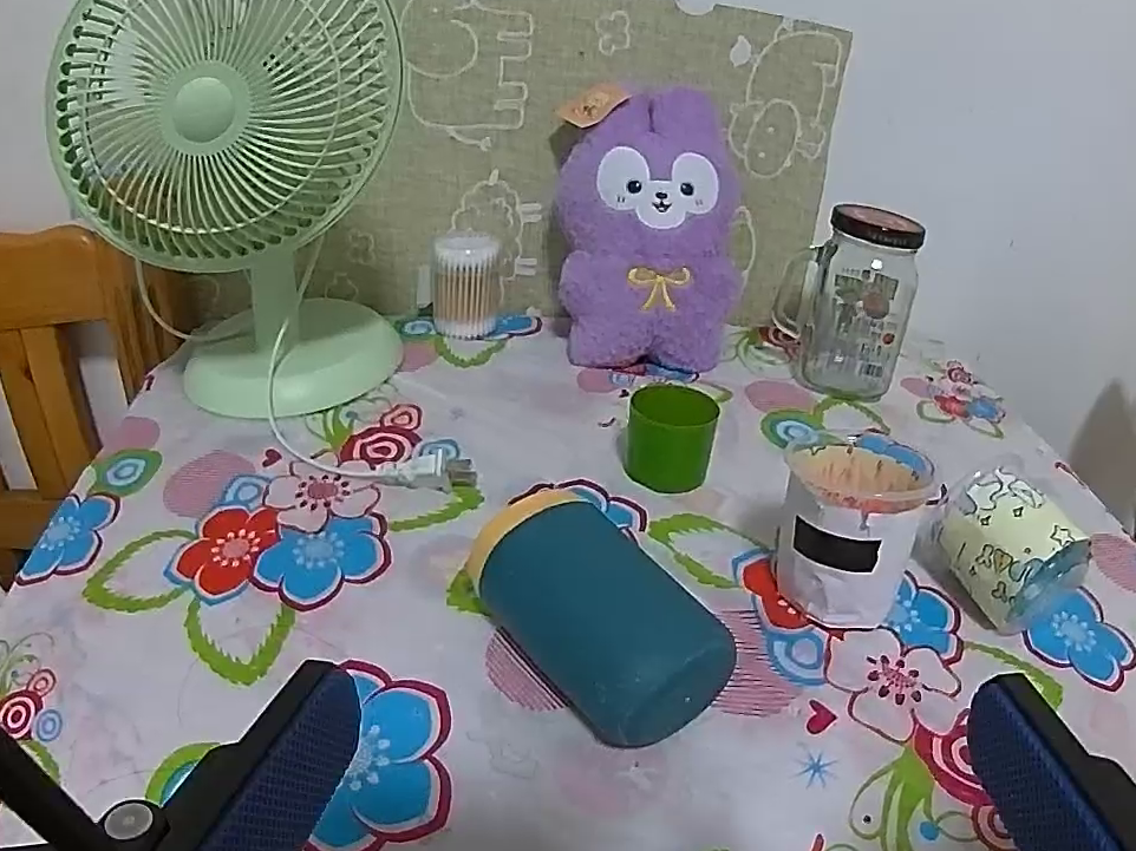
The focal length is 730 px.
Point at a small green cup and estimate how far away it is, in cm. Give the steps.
Pixel: (670, 420)
Edges: (627, 429), (711, 446)
Size in pixels = √((711 − 627)² + (446 − 429)²) = 86 px
Physical size ≈ 4.8 cm
Depth = focal length × physical size / size in pixels = 730 × 4.8 / 86 = 40.7 cm
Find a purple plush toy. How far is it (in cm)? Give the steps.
Pixel: (651, 187)
Edges: (565, 229), (729, 229)
Size in pixels = 729 − 565 = 164 px
Physical size ≈ 12.2 cm
Depth = focal length × physical size / size in pixels = 730 × 12.2 / 164 = 54.3 cm
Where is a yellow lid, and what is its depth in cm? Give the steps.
Pixel: (539, 501)
Edges: (465, 567), (558, 488)
Size in pixels = √((558 − 465)² + (567 − 488)²) = 122 px
Physical size ≈ 5.3 cm
Depth = focal length × physical size / size in pixels = 730 × 5.3 / 122 = 31.7 cm
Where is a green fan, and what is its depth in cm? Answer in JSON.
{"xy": [224, 90], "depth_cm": 28.2}
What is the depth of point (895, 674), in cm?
31.8
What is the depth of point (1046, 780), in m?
0.085
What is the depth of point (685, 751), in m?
0.272
